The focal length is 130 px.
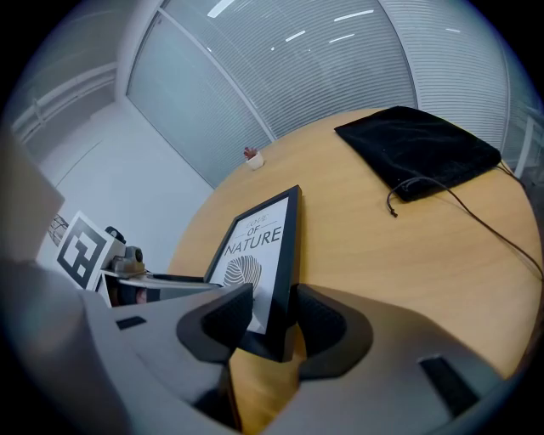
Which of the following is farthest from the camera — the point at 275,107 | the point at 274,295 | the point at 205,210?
the point at 275,107

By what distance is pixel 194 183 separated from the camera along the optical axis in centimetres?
150.9

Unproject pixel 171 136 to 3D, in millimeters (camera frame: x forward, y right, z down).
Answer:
(1108, -1190, -979)

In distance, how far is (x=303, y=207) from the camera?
0.636 ft

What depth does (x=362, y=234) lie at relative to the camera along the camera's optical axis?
0.394ft

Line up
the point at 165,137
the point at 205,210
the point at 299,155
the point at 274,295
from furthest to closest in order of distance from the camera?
the point at 165,137
the point at 205,210
the point at 299,155
the point at 274,295

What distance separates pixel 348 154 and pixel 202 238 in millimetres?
420

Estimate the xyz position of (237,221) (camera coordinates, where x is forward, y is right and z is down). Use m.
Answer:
(0.213, -0.060, 0.002)

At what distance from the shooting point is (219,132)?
1.01 meters

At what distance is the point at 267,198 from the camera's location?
275 mm

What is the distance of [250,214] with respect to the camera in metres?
0.20

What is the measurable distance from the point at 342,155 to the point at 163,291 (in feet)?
1.13

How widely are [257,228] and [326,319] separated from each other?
4.93 inches

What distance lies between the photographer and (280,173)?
12.77 inches

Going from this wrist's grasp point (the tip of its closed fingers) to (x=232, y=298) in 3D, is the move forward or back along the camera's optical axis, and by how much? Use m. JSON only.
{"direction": "back", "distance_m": 0.032}

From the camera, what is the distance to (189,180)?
145.8cm

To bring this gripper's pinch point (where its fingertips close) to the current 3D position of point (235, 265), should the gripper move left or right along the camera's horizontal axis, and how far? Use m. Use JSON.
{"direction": "left", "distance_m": 0.038}

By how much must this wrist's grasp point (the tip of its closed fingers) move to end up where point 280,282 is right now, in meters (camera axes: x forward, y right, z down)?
(0.003, 0.013, 0.004)

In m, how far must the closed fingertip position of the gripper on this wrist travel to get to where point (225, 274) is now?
0.07

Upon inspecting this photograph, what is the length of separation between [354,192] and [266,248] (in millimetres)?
141

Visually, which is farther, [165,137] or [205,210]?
[165,137]

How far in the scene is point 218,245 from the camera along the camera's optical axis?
0.26 meters

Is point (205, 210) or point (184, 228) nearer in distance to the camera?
point (205, 210)

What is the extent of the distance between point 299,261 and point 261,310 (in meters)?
0.06

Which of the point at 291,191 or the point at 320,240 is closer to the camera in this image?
the point at 320,240

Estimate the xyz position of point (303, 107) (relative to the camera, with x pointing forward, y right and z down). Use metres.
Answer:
(0.706, 0.212, -0.776)

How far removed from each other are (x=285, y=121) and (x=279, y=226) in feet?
3.31
